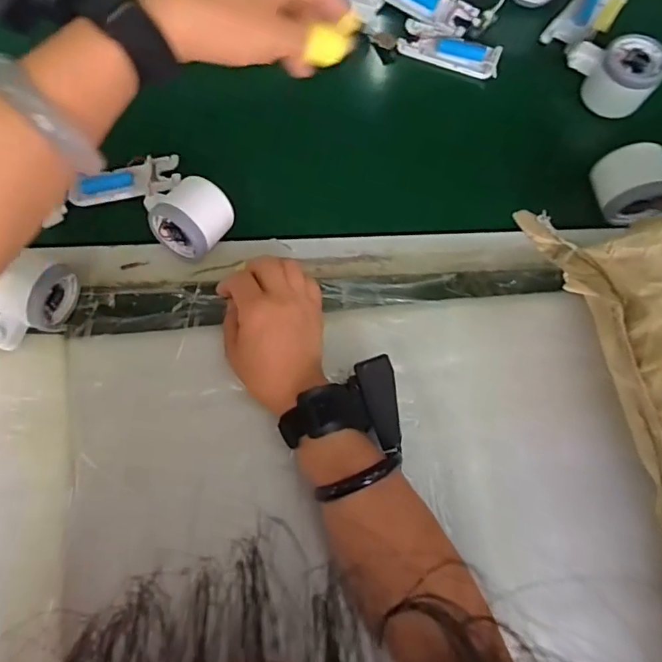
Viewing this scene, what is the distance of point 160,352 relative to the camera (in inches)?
17.02

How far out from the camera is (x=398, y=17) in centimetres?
55.3

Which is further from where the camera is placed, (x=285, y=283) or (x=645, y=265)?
(x=285, y=283)

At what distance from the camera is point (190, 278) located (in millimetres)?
456

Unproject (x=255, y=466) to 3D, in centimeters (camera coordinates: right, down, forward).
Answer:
(-6.0, 10.8, 40.0)

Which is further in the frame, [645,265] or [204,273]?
[204,273]

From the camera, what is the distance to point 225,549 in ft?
1.213

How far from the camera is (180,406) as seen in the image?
0.417 m

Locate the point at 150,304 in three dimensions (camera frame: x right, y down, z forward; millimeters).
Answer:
(-165, -24, 449)

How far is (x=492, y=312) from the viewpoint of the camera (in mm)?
452

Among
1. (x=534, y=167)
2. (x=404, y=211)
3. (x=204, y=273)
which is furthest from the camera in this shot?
(x=404, y=211)

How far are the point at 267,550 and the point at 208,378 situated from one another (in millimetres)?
145

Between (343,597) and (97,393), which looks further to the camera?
(97,393)

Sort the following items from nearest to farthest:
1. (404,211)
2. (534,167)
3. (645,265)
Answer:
1. (645,265)
2. (534,167)
3. (404,211)

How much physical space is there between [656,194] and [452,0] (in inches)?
11.92

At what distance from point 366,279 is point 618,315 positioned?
0.198 m

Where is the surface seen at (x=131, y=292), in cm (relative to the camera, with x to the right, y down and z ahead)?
(-18.3, -3.5, 44.9)

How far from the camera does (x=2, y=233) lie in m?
0.252

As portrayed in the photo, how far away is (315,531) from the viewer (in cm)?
37.5

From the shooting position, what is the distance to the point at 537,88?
588 millimetres

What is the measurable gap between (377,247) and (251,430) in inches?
8.08

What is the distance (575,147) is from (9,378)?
59.7 cm

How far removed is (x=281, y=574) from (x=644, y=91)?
54.1 cm
